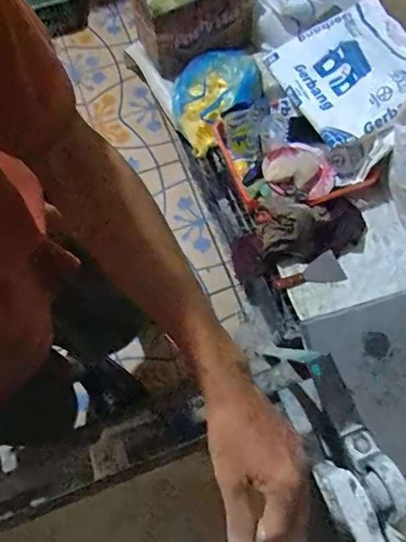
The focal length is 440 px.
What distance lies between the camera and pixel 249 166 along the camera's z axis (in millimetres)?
1301

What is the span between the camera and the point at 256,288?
1.30 meters

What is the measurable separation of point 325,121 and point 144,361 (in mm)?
876

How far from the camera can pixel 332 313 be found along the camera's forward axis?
1.22 metres

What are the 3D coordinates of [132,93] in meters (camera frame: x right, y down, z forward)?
(-0.259, -0.656, 1.613)

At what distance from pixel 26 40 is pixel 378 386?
116.4 cm

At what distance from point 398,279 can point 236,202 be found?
0.53 meters

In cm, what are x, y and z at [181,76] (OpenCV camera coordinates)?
(-6.5, -60.3, 134.8)

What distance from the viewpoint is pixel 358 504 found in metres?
0.61

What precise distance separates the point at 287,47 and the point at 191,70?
1.022ft

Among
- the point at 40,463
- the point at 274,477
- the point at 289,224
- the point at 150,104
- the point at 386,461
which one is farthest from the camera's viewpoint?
the point at 150,104

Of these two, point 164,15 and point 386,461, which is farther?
point 164,15

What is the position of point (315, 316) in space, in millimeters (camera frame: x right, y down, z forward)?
(313, 128, 1214)

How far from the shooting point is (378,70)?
1254 mm

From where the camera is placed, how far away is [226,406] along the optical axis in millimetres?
338

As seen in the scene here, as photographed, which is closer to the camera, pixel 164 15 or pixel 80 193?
pixel 80 193

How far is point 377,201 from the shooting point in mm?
1290

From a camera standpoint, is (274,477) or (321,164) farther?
(321,164)

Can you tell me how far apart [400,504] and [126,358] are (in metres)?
0.86

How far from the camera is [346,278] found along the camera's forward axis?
126.5 centimetres

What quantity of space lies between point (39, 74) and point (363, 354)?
1.10 m

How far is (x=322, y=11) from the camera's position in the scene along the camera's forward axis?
4.318 ft

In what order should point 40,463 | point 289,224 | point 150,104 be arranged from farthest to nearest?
point 150,104, point 289,224, point 40,463
